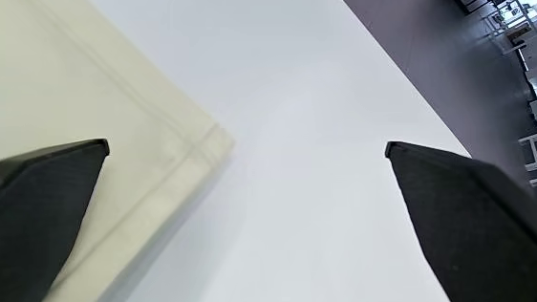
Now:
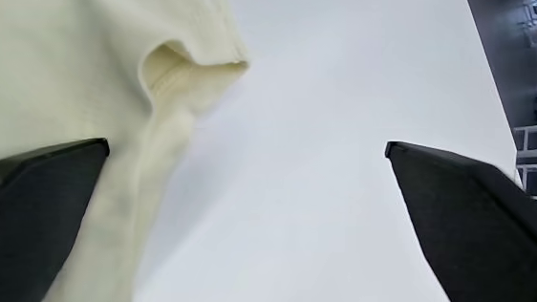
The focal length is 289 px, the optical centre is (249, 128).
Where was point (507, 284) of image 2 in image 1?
on the gripper
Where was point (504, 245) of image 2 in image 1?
on the gripper
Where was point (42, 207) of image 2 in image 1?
on the gripper
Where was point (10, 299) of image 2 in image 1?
on the gripper
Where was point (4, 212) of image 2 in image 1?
on the gripper
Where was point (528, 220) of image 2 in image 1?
on the gripper
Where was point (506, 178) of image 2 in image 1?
on the gripper
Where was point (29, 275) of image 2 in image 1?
on the gripper
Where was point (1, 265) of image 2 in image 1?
on the gripper
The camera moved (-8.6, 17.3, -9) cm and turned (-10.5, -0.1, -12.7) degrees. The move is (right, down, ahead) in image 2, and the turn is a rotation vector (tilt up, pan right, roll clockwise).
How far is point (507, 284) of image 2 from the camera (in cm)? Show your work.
In image 1: it moves with the camera, so can't triangulate
Depth by eye ≈ 5.3 cm
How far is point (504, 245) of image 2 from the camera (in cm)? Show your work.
In image 1: it moves with the camera, so can't triangulate
Depth by eye ≈ 5.4 cm
